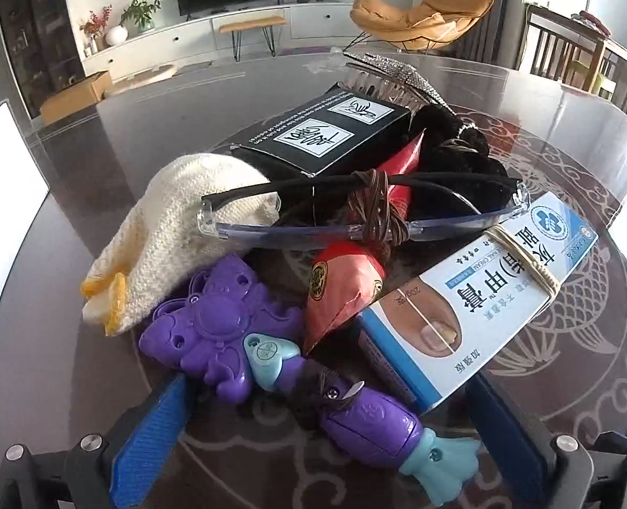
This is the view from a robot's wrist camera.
<question>Is the purple toy near (284, 368) in front of the spot at pixel (355, 79), as seen from the camera? True or false?</question>
<answer>true</answer>
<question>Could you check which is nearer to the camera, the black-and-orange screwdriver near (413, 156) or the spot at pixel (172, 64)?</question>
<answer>This photo doesn't show any black-and-orange screwdriver.</answer>
<question>Which is the more faraway one, the spot at pixel (498, 26) or the spot at pixel (149, 133)?</question>
<answer>the spot at pixel (498, 26)</answer>
<question>At which pixel can you see a blue box, and how far away, in centimetres?</question>
<answer>(483, 295), 10 cm</answer>
<question>If you stretched a string from the spot at pixel (482, 43) straight to the spot at pixel (63, 303), how long would it be? Round it.</question>
<answer>I'd say 302 cm.</answer>
